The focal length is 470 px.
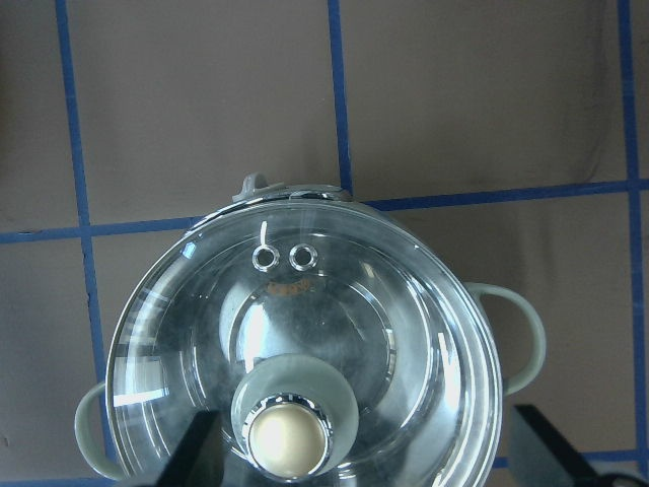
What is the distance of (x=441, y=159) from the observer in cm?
40.6

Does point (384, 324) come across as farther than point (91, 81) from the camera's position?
No

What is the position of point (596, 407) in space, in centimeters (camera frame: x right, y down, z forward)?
(23.6, 14.8, 41.4)

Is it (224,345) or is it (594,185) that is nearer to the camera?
(224,345)

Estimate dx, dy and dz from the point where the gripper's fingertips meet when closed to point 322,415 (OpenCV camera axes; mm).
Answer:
(-15, 27, 74)

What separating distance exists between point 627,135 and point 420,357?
0.267 meters

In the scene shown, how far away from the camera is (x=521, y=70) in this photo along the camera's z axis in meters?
0.398

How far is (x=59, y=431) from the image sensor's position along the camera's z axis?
17.41 inches

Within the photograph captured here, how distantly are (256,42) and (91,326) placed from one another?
11.71 inches

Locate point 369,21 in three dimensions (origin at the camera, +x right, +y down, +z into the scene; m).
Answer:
(0.033, -0.187, 0.401)

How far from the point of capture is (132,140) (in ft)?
1.373

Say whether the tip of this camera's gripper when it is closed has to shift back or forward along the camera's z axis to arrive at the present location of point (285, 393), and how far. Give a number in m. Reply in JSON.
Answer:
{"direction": "forward", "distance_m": 0.079}

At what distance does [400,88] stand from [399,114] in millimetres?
22

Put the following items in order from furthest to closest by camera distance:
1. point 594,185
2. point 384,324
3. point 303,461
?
point 594,185 > point 384,324 > point 303,461

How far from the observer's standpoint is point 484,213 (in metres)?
0.407

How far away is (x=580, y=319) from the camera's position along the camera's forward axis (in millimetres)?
409

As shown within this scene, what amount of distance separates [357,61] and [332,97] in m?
0.038

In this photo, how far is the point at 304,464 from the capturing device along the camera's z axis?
22.7cm

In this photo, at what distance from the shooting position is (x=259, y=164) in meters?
0.414

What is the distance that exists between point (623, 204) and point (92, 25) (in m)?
0.488

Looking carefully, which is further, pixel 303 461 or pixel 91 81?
pixel 91 81

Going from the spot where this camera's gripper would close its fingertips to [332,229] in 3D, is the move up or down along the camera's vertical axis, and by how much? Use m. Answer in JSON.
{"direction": "up", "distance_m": 0.067}

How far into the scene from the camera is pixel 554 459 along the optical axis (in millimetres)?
115

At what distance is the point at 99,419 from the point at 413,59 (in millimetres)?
434

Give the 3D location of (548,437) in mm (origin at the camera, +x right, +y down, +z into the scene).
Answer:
(57, 52, 123)

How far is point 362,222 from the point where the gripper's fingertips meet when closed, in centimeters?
14.5

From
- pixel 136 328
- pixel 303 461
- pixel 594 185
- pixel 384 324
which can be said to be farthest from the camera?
pixel 594 185
